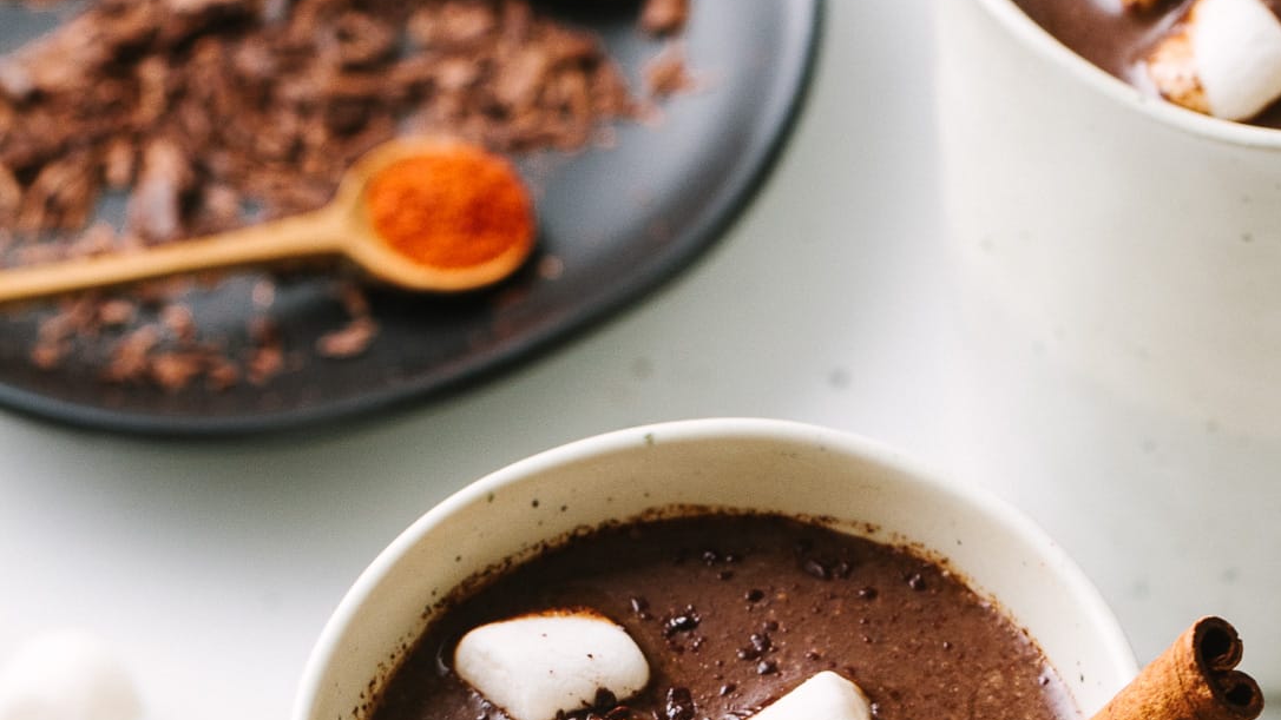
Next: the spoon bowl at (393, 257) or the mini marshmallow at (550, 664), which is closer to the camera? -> mini marshmallow
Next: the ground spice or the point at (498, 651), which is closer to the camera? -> point at (498, 651)
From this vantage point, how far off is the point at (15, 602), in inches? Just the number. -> 19.9
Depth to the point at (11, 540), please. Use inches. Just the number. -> 20.1
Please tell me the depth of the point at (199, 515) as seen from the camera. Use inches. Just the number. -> 20.2
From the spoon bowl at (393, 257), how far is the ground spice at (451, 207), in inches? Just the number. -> 0.4
